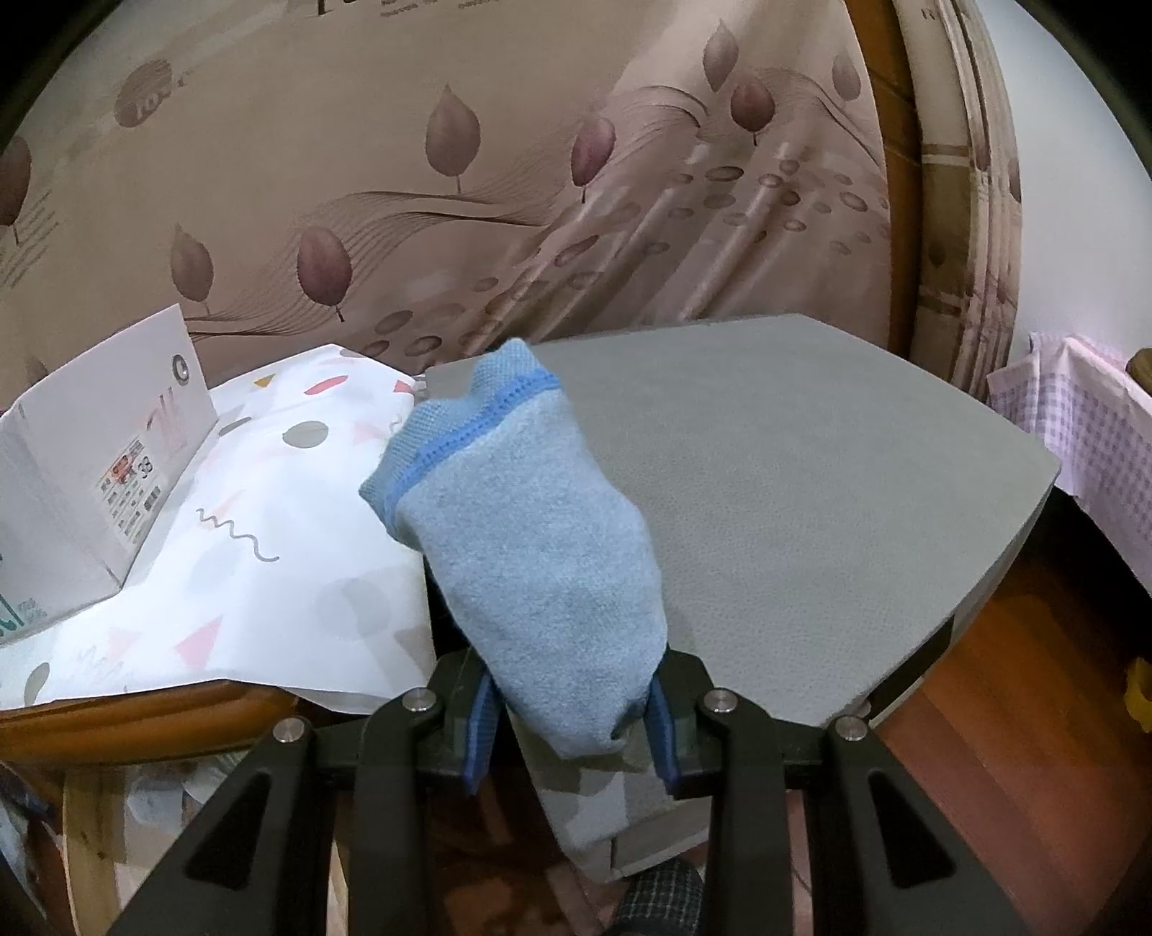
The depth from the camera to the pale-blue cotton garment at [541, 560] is 8.5 centimetres.
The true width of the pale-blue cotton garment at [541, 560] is 4.4 centimetres.
